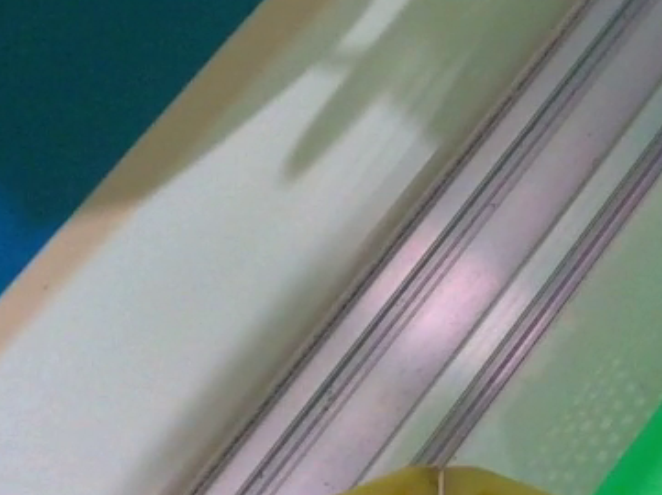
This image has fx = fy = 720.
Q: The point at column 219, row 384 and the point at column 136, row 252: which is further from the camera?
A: Looks like the point at column 219, row 384.
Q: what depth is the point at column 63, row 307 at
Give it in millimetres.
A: Its depth is about 104 mm.
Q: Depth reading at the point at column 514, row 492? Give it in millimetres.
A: It's 81 mm away.
